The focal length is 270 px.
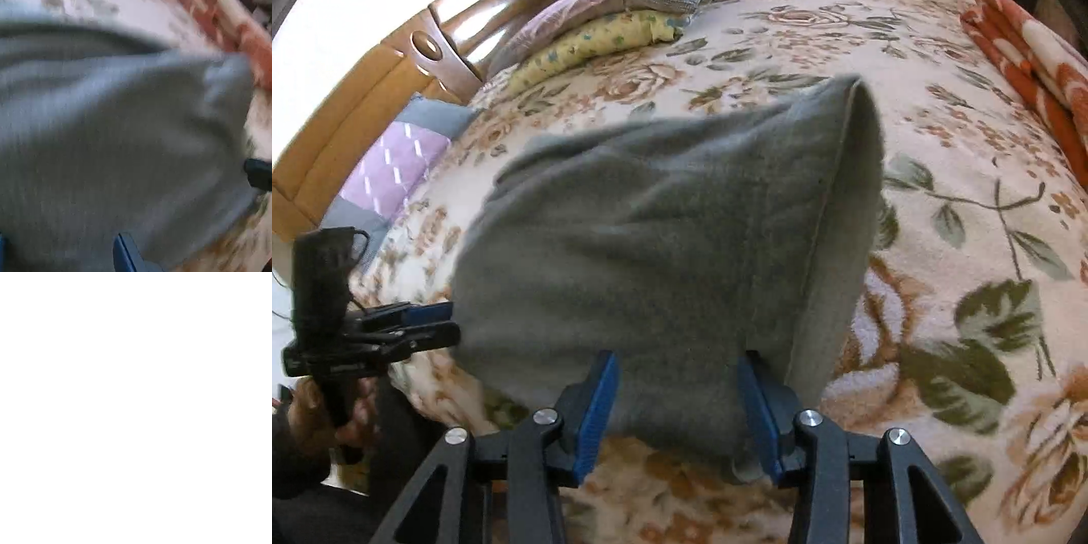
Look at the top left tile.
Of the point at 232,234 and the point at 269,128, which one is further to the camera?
the point at 269,128

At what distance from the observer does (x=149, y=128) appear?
0.594 ft

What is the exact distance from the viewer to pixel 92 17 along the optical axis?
37.8 cm

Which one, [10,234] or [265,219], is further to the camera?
[265,219]

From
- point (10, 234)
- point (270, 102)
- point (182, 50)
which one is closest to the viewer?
point (10, 234)

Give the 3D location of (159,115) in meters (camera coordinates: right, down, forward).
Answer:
(0.017, -0.015, 0.191)

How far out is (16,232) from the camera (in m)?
0.114

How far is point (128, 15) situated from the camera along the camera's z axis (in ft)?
1.490

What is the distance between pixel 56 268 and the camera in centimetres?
12.1

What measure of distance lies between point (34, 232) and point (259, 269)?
0.335 meters

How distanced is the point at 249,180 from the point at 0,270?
0.679ft

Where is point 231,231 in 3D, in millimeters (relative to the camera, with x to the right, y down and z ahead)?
(115, 102, 289)

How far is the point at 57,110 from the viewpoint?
0.466 ft

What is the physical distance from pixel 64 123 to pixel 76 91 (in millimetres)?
24

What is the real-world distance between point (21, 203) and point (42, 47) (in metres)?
0.103

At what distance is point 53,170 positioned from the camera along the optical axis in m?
0.132

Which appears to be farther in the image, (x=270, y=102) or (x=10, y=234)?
(x=270, y=102)

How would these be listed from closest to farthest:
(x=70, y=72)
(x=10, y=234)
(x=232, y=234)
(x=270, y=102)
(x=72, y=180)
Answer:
1. (x=10, y=234)
2. (x=72, y=180)
3. (x=70, y=72)
4. (x=232, y=234)
5. (x=270, y=102)

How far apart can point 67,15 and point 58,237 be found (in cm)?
31.3

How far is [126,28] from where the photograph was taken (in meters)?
0.417

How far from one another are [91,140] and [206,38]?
1.968 ft

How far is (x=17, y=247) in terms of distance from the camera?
0.113 m

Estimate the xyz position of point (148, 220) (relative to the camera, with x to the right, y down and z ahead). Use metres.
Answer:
(0.009, 0.052, 0.165)
